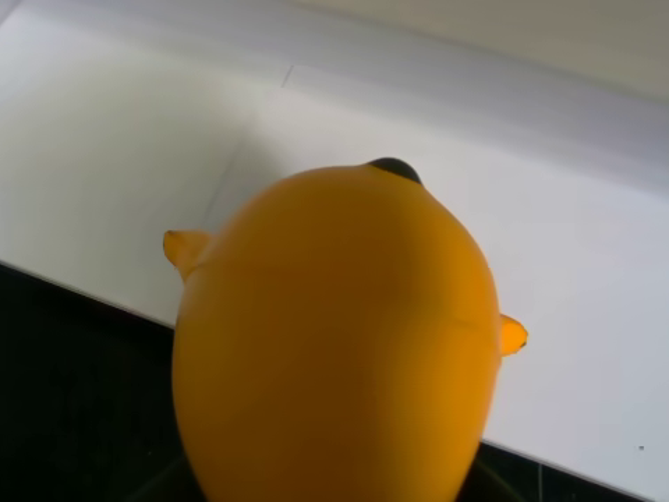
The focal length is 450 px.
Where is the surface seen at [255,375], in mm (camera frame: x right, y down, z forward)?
(-12, 18, 66)

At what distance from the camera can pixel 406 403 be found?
64 millimetres

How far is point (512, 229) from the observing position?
0.226 meters

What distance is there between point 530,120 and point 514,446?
0.556ft

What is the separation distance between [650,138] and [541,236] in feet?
0.310

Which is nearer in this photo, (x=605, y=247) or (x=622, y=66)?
(x=605, y=247)

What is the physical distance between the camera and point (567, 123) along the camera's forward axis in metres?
0.257

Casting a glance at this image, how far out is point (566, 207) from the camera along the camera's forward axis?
0.234 meters

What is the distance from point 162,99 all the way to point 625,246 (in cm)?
24.8

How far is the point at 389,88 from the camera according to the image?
257 millimetres

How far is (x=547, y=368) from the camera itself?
0.653ft

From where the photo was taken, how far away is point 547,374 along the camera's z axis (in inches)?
7.79

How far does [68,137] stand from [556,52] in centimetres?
27.0

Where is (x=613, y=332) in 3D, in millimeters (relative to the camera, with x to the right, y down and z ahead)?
(124, 36, 209)

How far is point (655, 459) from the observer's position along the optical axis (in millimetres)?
188

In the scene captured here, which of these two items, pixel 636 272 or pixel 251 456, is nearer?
pixel 251 456

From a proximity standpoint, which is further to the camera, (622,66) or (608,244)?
(622,66)

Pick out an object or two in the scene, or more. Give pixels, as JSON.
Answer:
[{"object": "orange duck", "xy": [337, 350]}]
